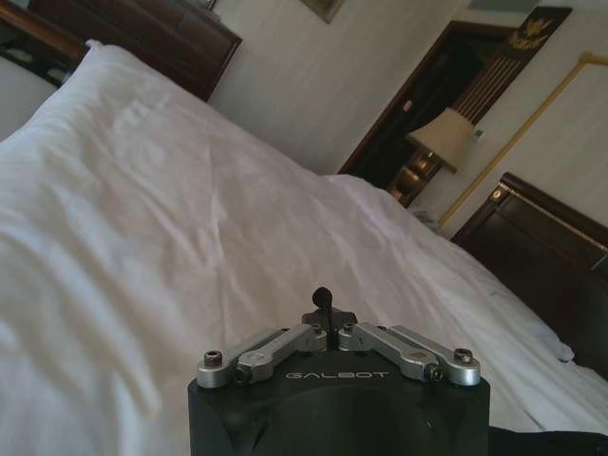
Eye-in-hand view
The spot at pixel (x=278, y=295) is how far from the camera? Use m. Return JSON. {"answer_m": 0.61}
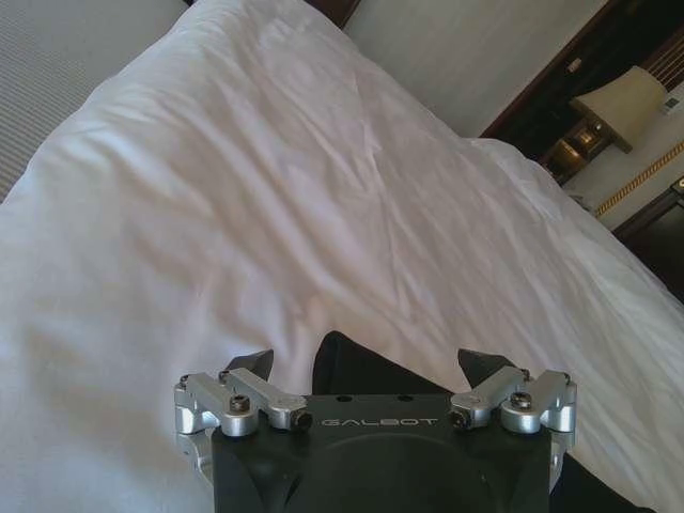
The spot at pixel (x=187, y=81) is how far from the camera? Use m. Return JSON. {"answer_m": 0.45}
